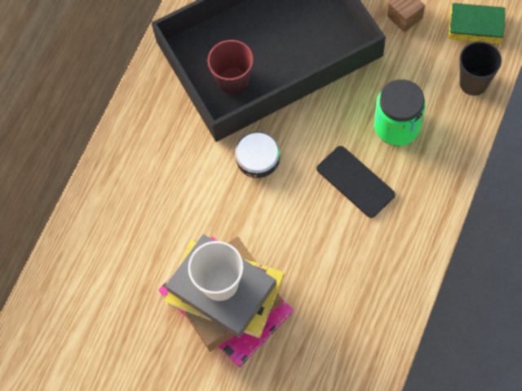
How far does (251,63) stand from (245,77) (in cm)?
3.2

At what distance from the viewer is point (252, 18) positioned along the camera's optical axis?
2.141 m

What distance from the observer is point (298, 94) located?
2.048 metres

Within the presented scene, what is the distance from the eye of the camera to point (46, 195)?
2.551 m

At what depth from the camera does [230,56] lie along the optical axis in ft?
6.779

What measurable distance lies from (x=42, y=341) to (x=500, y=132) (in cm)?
140.4

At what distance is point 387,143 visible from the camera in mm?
2019

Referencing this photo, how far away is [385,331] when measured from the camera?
6.194 ft

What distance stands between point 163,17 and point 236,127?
26.5cm

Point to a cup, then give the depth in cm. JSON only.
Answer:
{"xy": [479, 65], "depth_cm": 205.2}

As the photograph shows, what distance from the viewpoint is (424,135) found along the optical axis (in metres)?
2.029

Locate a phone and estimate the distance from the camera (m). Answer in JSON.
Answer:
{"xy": [356, 182], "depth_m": 1.990}

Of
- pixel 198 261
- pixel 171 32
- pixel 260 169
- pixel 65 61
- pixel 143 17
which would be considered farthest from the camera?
pixel 143 17

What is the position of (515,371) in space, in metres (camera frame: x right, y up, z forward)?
(0.614, -0.423, 2.527)

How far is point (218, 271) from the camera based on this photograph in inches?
71.76

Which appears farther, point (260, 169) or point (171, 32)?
point (171, 32)

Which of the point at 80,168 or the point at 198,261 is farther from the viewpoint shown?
the point at 80,168

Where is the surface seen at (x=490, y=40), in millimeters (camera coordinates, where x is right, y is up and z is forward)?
(456, 309, 2086)

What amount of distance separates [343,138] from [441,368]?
2.561ft
